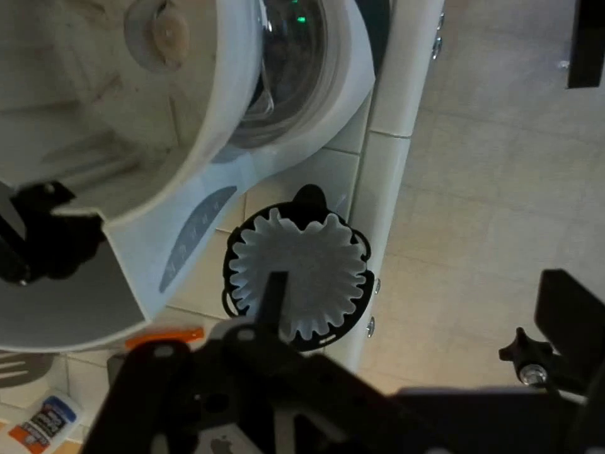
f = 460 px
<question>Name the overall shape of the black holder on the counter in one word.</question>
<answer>Round</answer>
<question>Estimate the camera's range to the glue bottle @ column 37, row 426. Give it in mm.</question>
<answer>597 millimetres</answer>
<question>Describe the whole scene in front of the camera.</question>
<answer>The view looks down at a tiled counter holding a large white appliance with an open, dirty-looking interior, next to a black holder with a pale, wavy-edged liner in it. A small white bottle with a colourful label and an orange item lie at the lower left, and a pale tiled floor is visible to the right. Black parts of the gripper or its mount cover much of the bottom and edges of the image.</answer>
<question>What is the Euclidean distance between the glue bottle @ column 37, row 426 and pixel column 234, row 190? Give it in mm.</question>
<answer>463 millimetres</answer>
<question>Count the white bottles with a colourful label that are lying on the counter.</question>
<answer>One bottle</answer>
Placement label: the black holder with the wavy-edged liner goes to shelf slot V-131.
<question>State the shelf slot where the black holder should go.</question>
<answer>The black holder should go to shelf slot V-131.</answer>
